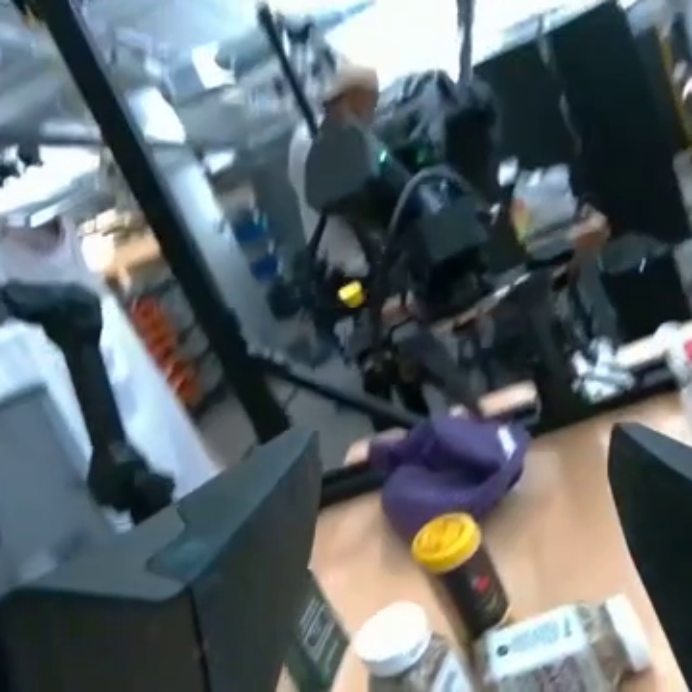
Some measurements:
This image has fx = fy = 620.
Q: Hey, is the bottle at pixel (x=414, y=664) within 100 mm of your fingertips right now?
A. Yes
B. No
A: B. No
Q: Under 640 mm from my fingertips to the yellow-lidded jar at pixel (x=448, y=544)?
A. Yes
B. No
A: A. Yes
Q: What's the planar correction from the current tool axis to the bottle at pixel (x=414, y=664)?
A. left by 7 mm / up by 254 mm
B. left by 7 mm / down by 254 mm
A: B. left by 7 mm / down by 254 mm
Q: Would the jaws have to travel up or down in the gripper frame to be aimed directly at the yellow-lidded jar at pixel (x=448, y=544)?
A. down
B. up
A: A. down
